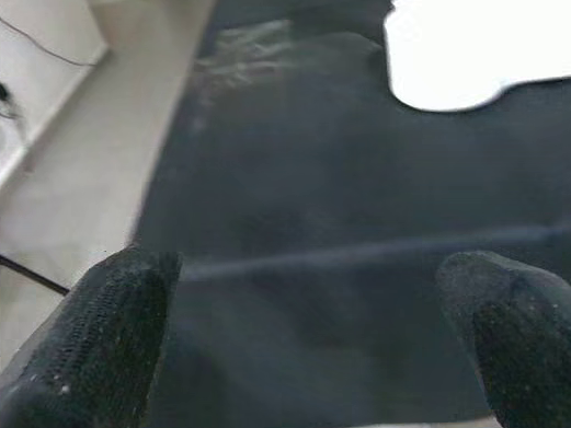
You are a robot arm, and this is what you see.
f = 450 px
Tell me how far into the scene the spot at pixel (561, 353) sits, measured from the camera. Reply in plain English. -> The depth at the spot at pixel (561, 353) is 0.066 meters.
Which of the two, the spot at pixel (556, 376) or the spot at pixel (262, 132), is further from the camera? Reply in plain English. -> Of the pair the spot at pixel (556, 376) and the spot at pixel (262, 132), the one farther out is the spot at pixel (262, 132).
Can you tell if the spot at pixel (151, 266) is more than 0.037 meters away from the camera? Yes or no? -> yes
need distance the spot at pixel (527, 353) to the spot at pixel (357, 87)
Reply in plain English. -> The estimated distance from the spot at pixel (357, 87) to the spot at pixel (527, 353) is 0.244 meters.
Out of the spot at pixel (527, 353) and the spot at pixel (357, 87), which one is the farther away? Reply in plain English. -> Of the spot at pixel (527, 353) and the spot at pixel (357, 87), the one sitting further away is the spot at pixel (357, 87).
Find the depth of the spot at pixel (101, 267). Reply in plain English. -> The depth at the spot at pixel (101, 267) is 0.083 meters.
